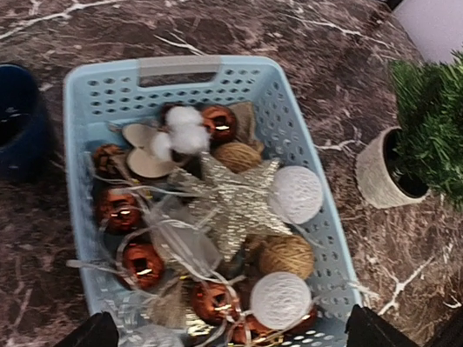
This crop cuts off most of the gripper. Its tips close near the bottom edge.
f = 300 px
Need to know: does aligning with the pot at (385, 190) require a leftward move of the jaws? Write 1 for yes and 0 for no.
0
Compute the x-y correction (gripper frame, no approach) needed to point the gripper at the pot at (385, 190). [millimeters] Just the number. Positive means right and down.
[+192, +68]
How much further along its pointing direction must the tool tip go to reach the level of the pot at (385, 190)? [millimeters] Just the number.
232
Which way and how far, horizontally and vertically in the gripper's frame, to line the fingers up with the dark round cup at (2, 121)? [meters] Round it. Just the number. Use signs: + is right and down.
[-0.23, -0.04]
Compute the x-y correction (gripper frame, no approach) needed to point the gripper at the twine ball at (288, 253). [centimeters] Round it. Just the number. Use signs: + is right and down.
[+5, +8]
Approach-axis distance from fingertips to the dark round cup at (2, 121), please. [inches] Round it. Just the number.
7
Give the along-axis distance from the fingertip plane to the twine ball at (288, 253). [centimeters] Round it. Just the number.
14
